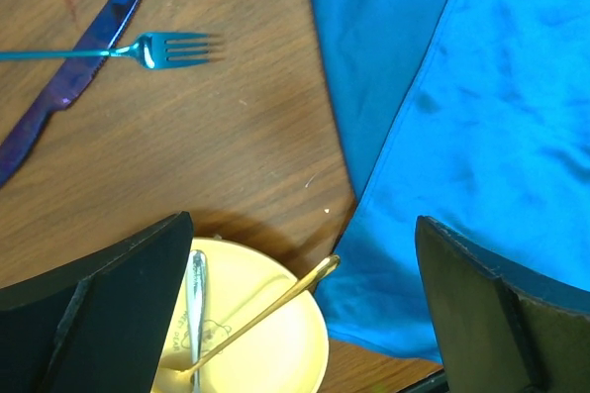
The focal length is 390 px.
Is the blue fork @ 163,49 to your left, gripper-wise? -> Yes
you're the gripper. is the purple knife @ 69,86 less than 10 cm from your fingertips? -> No
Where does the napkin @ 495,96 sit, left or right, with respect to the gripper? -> Right.
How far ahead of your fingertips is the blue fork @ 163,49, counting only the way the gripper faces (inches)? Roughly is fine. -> 6 in from the fingertips.
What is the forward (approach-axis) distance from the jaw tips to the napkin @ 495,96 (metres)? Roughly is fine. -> 0.14 m ahead.
